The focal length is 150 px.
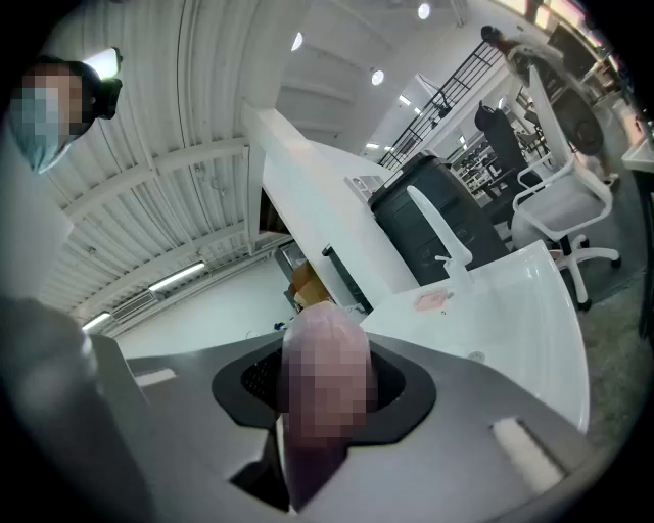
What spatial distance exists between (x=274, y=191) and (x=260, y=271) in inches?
104.14

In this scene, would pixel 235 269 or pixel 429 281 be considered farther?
pixel 235 269

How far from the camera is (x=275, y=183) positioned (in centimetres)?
192.4

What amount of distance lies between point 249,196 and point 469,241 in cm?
251.1

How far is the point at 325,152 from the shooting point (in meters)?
2.727

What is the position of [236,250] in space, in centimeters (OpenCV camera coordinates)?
(-224.5, -13.3, 346.5)

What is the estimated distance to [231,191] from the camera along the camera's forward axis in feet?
6.554

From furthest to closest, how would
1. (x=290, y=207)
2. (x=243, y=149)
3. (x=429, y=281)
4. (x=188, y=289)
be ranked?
(x=188, y=289)
(x=290, y=207)
(x=243, y=149)
(x=429, y=281)

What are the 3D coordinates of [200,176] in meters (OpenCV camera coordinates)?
(-1.574, -0.991, 1.460)

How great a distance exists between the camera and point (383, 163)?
5117mm

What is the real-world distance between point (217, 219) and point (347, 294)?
2.462 metres

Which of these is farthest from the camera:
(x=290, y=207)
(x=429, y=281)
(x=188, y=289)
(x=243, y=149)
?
(x=188, y=289)

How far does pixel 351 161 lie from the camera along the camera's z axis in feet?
9.532

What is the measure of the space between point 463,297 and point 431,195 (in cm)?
59.0

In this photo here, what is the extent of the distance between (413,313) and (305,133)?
5256 millimetres

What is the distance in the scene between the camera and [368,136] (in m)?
4.710

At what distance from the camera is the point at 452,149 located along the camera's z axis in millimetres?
3290

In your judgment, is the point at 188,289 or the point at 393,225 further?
the point at 188,289

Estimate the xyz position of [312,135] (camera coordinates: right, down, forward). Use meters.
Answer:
(-0.494, -3.780, 4.087)

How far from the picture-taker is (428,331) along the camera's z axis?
1.263ft

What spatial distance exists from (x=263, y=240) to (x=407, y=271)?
347.8 centimetres

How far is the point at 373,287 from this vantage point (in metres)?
0.840
